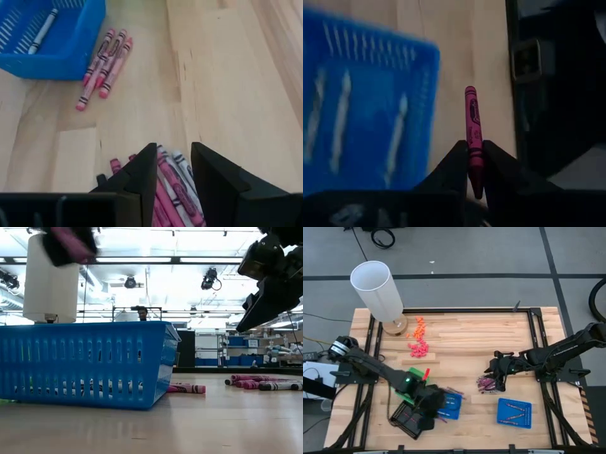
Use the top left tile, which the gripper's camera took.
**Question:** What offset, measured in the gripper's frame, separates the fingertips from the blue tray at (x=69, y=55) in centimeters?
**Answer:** 9.6 left, 4.0 up, 10.9 forward

